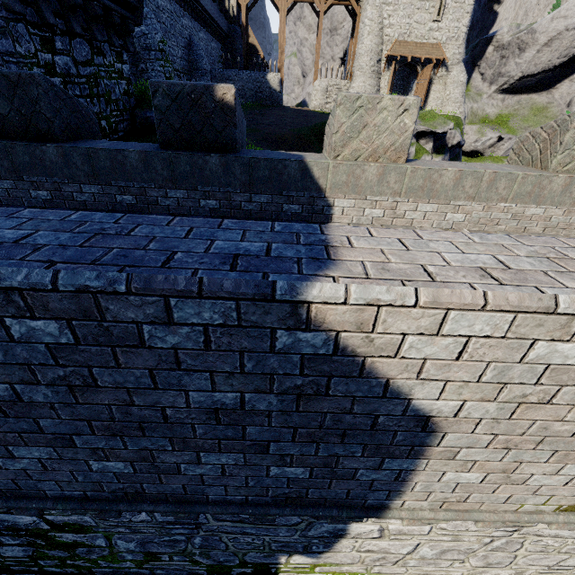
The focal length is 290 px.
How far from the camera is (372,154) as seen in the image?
505 cm

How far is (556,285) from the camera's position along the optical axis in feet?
5.35

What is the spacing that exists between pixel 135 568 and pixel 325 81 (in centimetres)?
3954

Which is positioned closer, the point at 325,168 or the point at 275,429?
the point at 275,429

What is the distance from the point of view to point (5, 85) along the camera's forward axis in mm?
4531

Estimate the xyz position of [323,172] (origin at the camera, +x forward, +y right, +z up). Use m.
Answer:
(4.94, 0.62, 1.98)

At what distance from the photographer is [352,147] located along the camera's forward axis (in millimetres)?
4984

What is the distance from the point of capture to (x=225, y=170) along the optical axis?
4.93m

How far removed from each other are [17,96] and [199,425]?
6.04 m

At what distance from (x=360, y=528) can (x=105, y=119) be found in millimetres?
12298

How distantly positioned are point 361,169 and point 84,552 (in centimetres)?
807

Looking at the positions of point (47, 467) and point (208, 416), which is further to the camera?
point (47, 467)

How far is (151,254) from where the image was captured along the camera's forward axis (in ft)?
5.49

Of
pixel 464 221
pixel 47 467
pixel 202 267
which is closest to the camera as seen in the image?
pixel 202 267

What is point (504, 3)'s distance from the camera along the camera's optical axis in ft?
141

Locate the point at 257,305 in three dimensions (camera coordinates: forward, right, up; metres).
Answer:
(1.53, -0.16, -0.09)

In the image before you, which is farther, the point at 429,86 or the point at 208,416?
the point at 429,86

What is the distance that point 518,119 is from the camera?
32.5m

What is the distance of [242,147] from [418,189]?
3338 mm

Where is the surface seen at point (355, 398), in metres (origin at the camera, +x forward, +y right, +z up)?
(1.94, 0.46, -0.75)

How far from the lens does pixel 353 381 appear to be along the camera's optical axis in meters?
1.85

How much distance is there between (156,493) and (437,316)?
9.57 ft

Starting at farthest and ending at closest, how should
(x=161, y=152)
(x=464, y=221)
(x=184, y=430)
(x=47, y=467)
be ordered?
(x=464, y=221) → (x=161, y=152) → (x=47, y=467) → (x=184, y=430)
